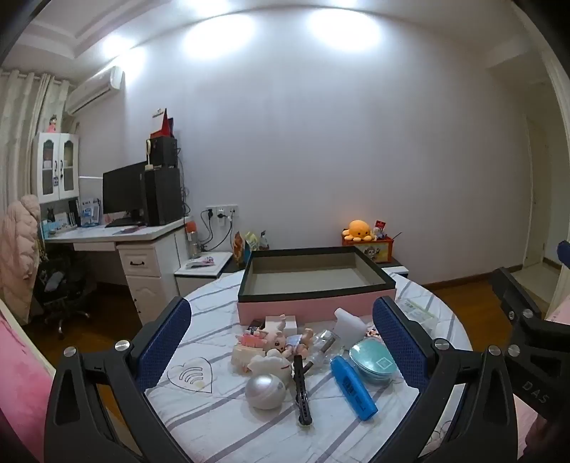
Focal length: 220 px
Q1. In terms of depth, which comes first from the camera: the spot at x=321, y=418 or the spot at x=169, y=344?
A1. The spot at x=169, y=344.

Q2. Is the spot at x=438, y=376 set back farther from the camera than the spot at x=169, y=78?
A2. No.

Q3. What's the distance from my viewpoint to the spot at x=230, y=213?
A3. 1.54 meters.

Q4. How far does the spot at x=381, y=199 lie from the point of view of this shot?
A4. 1.47 meters.

